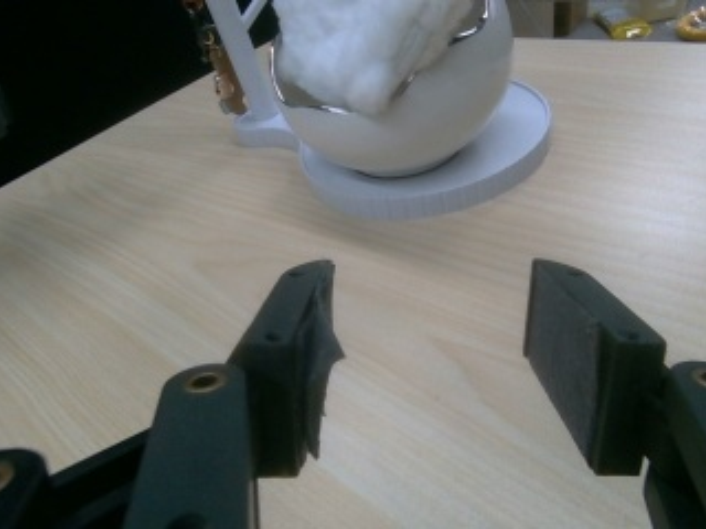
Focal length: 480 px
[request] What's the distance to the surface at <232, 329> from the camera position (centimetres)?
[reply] about 24.5 cm
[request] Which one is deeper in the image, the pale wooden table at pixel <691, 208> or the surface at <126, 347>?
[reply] the surface at <126, 347>
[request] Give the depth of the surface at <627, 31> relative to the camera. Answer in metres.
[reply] about 1.811 m
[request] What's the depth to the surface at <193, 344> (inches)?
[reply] about 9.6 in
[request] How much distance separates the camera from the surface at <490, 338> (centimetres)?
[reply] about 19.8 cm
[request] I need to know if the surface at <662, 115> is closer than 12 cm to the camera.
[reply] no
